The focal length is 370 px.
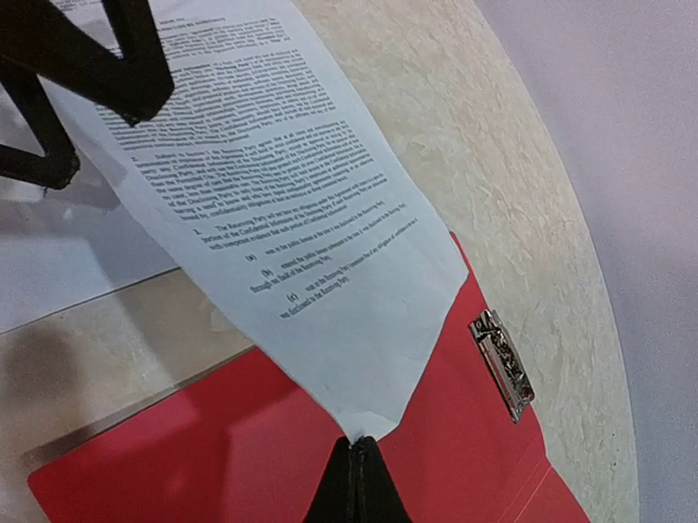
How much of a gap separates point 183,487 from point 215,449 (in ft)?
0.08

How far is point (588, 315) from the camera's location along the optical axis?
0.40m

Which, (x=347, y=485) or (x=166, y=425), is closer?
(x=347, y=485)

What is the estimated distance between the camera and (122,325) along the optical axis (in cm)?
15.2

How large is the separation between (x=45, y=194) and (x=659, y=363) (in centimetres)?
72.8

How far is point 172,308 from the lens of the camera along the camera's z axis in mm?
167

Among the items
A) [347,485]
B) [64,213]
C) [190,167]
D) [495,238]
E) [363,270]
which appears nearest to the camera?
[347,485]

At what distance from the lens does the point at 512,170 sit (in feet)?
1.22

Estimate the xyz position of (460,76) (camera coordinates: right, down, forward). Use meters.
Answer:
(0.124, -0.207, 0.373)

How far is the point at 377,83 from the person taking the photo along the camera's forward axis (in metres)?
0.29

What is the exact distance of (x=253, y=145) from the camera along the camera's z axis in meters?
0.21

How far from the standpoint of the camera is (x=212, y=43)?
20.9 centimetres

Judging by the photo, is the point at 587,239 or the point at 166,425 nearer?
the point at 166,425

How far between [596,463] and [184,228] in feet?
1.67

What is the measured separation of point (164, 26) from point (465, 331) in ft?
1.00

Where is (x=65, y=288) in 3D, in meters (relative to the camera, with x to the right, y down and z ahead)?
(-0.133, 0.013, 0.138)

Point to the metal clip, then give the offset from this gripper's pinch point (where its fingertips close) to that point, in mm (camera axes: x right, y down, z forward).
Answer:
(502, 365), offset (120, 32, 181)

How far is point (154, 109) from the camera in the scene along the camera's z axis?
0.08m
